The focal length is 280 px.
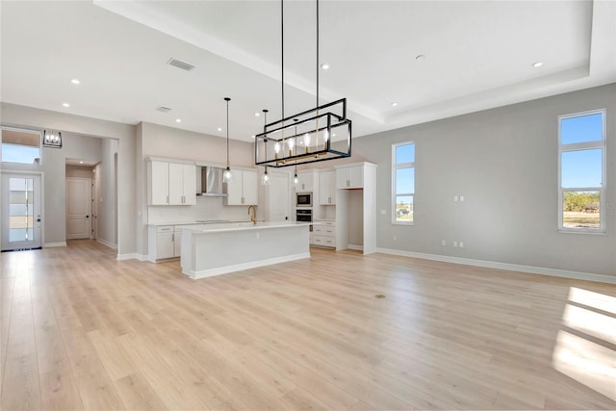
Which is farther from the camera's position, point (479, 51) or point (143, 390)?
point (479, 51)

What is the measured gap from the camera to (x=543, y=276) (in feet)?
16.3

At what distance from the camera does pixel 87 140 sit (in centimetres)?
964

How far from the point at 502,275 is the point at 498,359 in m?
3.37

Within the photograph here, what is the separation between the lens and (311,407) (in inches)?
67.9

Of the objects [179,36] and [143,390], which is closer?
[143,390]

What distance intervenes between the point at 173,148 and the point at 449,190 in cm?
671

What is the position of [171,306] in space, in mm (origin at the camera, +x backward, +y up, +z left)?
(-3496, -1268, 1709)

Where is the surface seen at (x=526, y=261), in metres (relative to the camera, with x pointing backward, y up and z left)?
(-5.35, -1.07, -4.20)

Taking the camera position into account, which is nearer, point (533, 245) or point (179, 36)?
point (179, 36)

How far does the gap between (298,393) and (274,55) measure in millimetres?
4029

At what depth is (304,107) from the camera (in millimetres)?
5527

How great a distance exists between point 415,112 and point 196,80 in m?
4.61

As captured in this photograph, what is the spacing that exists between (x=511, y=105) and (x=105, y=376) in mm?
7229

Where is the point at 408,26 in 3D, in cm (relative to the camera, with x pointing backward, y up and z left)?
(-337, 217, -122)

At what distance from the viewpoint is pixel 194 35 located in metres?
3.42

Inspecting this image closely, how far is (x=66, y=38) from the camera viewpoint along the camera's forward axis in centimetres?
326

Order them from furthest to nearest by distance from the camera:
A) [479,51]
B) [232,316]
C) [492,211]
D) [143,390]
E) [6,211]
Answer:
[6,211] → [492,211] → [479,51] → [232,316] → [143,390]

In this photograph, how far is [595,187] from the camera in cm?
474

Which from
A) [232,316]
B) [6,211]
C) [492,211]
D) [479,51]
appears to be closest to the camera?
[232,316]

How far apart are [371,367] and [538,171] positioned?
5.23 m

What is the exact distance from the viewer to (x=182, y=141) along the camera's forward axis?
282 inches

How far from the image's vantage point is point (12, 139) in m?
8.19
